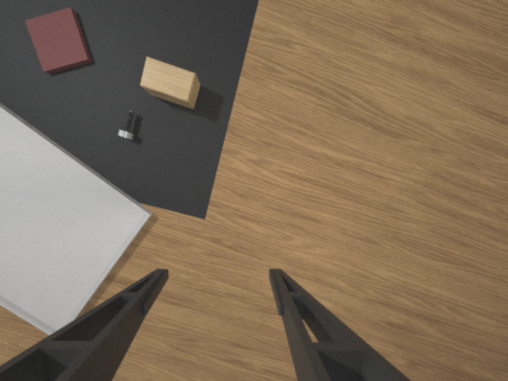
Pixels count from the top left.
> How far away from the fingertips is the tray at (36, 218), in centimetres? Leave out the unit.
36.9
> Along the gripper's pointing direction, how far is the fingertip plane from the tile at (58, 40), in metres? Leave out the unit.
0.220
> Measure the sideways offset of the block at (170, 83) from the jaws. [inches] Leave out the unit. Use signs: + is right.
-2.8
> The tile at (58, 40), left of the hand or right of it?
left
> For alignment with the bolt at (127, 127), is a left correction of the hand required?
Yes.
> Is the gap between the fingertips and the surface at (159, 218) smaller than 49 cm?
Yes.
